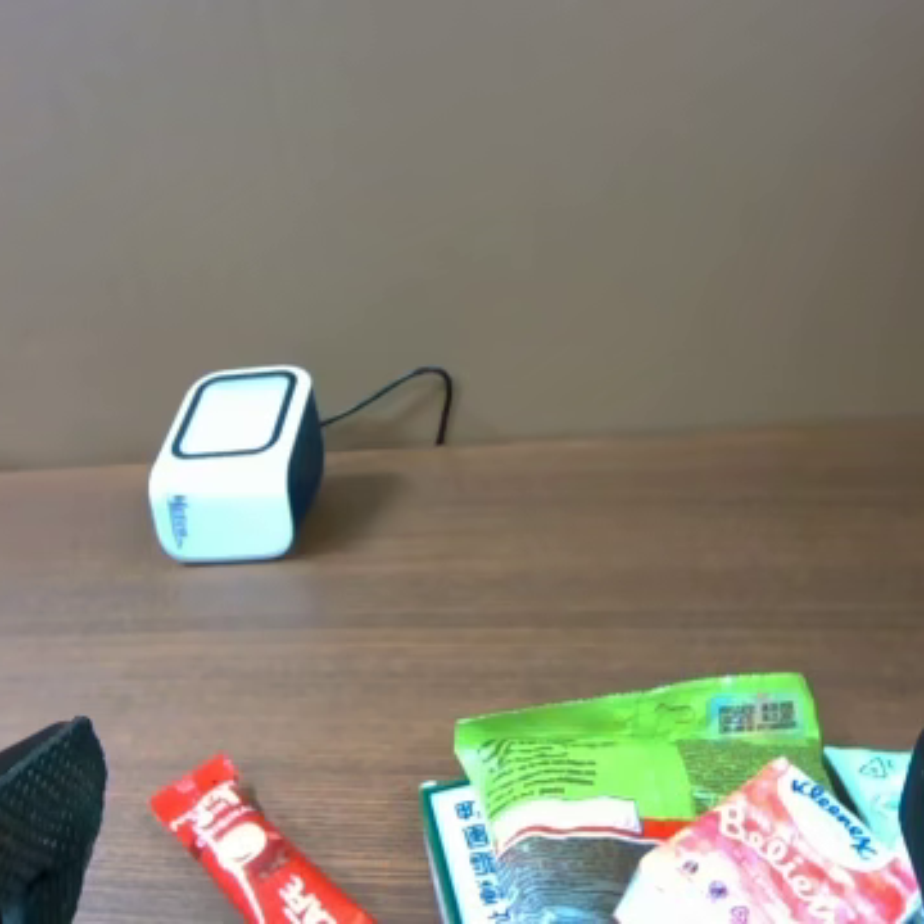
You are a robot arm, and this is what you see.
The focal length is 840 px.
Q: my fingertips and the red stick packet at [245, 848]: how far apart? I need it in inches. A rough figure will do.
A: 10 inches
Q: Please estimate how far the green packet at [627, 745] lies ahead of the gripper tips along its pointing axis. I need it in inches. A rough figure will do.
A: 6 inches
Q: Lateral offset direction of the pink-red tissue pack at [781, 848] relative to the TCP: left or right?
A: right
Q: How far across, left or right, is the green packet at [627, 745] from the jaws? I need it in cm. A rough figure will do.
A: right: 4 centimeters
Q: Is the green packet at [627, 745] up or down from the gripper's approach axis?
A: down
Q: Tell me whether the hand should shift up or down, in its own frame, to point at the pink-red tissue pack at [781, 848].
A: down
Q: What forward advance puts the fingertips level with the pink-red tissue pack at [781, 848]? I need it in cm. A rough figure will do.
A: 10 centimeters
